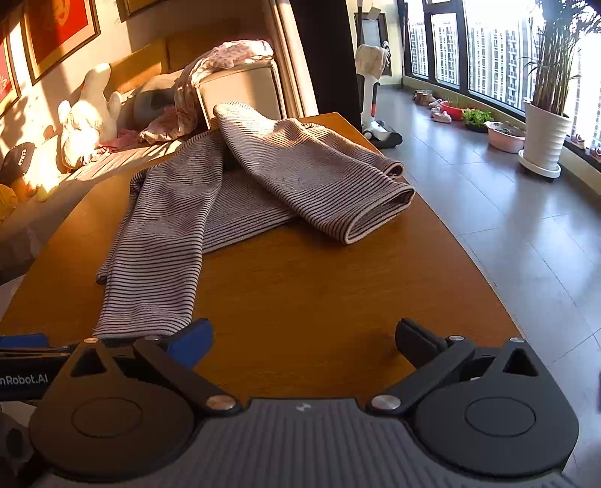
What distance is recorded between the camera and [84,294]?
0.770 feet

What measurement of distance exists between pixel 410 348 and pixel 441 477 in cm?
8.6

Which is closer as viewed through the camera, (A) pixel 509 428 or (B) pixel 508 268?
(A) pixel 509 428

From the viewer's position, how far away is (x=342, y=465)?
3.9 centimetres

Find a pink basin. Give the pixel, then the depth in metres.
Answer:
(505, 137), 1.411 metres

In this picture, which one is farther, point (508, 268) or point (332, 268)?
point (508, 268)

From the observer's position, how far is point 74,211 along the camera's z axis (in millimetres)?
443

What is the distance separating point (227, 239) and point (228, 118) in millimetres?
222

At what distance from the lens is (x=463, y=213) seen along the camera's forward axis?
1068 mm

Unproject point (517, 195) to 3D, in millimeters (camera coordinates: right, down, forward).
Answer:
(1091, -302, 1094)

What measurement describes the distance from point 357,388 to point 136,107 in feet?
5.09

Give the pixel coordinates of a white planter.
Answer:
(544, 139)

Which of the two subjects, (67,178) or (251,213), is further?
(67,178)

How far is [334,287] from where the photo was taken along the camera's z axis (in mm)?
192

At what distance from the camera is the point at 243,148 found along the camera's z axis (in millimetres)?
334

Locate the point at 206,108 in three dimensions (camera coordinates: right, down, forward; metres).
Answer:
(-0.295, -0.450, 0.739)

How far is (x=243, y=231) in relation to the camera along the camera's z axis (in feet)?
0.82

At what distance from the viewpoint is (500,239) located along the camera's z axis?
91.1 centimetres

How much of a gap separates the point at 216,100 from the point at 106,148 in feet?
2.61
